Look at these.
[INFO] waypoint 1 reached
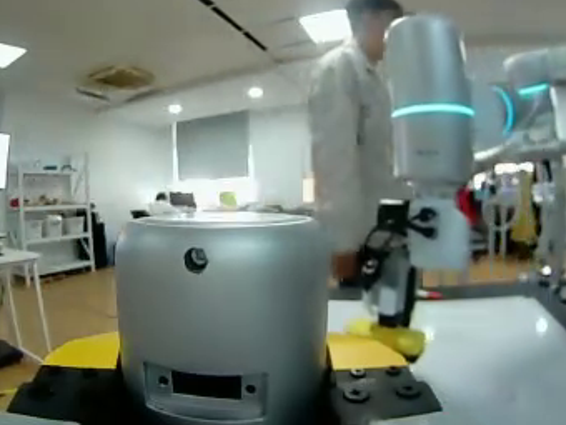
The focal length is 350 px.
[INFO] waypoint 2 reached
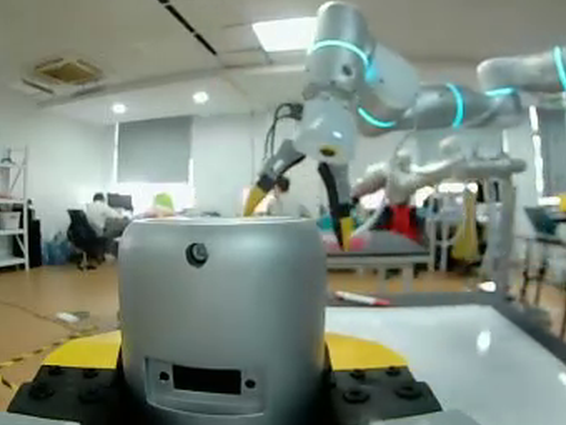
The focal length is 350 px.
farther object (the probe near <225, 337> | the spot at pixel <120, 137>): spot at pixel <120, 137>
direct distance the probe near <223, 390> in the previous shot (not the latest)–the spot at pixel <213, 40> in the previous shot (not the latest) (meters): 3.8
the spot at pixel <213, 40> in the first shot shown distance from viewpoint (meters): 3.3
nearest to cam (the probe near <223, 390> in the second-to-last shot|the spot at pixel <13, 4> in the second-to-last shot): probe near <223, 390> in the second-to-last shot
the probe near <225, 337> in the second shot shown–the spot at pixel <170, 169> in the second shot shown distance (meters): 5.3
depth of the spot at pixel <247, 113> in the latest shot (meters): 5.1
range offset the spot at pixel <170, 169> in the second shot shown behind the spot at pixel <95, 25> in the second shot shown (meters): 2.5
